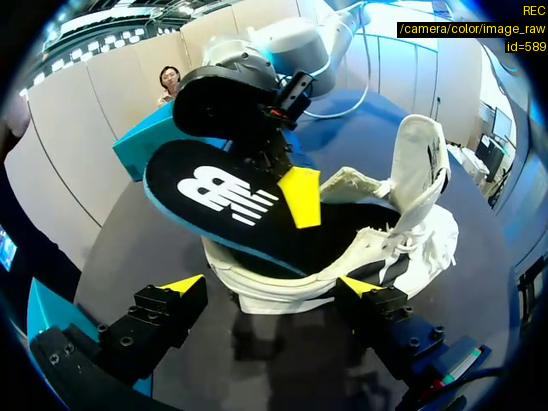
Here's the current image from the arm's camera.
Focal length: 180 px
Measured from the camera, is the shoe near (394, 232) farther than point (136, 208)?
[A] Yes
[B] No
[B] No
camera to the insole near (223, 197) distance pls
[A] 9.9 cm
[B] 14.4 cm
[A] 9.9 cm
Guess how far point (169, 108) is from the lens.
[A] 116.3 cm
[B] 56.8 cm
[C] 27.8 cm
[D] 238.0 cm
[B] 56.8 cm
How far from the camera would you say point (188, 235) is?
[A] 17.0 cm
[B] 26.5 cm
[B] 26.5 cm
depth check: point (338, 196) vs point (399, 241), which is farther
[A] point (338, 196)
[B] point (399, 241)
[A] point (338, 196)
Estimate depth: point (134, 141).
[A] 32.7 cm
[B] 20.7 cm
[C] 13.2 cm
[A] 32.7 cm
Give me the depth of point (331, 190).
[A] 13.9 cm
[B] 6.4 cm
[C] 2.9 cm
[A] 13.9 cm
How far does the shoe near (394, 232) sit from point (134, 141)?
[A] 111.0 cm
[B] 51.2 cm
[B] 51.2 cm
